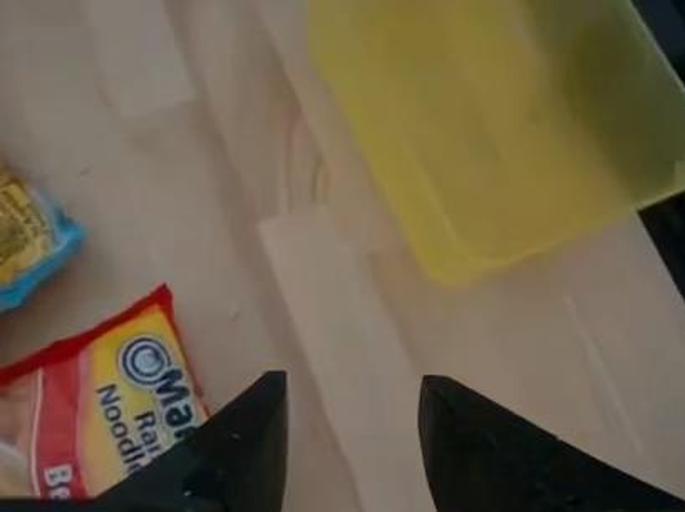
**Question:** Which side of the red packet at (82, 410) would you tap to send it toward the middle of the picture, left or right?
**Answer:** Left

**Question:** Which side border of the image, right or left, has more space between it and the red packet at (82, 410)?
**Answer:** Right

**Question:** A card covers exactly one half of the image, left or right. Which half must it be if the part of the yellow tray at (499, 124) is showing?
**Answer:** Left

